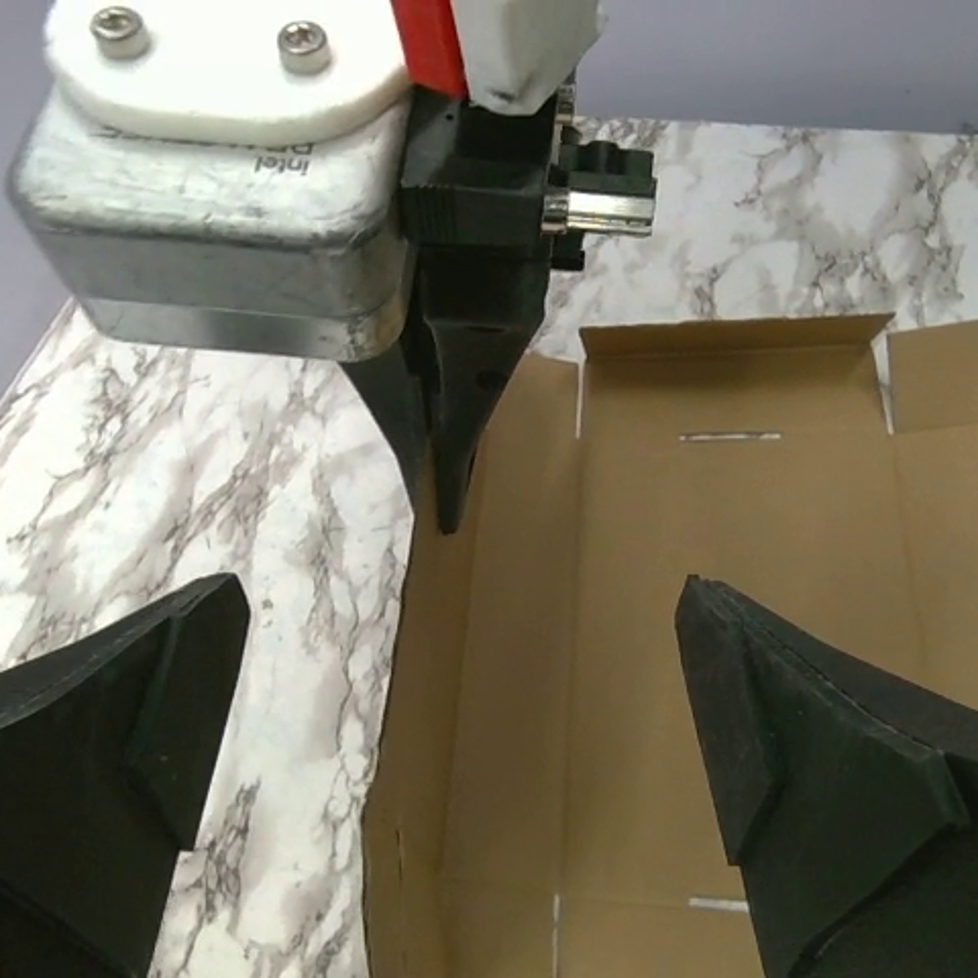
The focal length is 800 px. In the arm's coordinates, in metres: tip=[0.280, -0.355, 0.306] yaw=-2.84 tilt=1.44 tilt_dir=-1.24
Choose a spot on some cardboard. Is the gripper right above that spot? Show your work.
Cardboard: at (540, 830)
Where the gripper would land: (596, 843)
Error right in the picture ≈ -0.026 m
Error up in the picture ≈ 0.007 m
Picture right, in the arm's axes = (cos(yaw), sin(yaw)) = (cos(-2.84), sin(-2.84)) = (-0.955, -0.297)
Picture up, in the arm's axes = (-sin(yaw), cos(yaw)) = (0.297, -0.955)
Move = error right × picture right + error up × picture up = -0.026 × (-0.955, -0.297) + 0.007 × (0.297, -0.955) = (0.027, 0.001) m
Goal = tip + move = (0.280, -0.355) + (0.027, 0.001) = (0.307, -0.354) m
Length of the move = √(0.027² + 0.001²) = 0.027 m
Lined up (within 0.02 m)? 0.027 ≥ 0.02, so no
